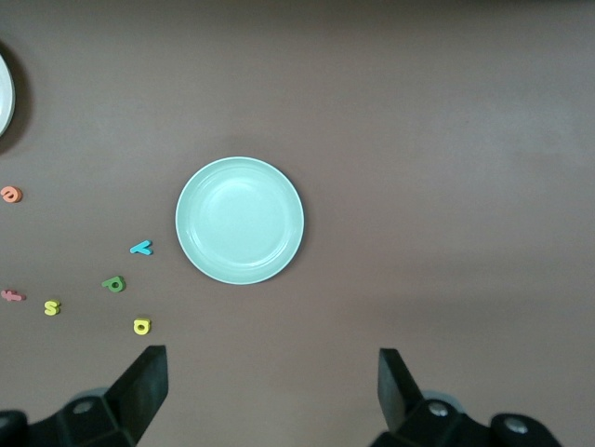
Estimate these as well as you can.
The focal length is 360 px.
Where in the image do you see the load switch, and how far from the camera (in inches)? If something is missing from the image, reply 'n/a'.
n/a

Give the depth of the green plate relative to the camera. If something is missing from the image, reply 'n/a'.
22.5 inches.

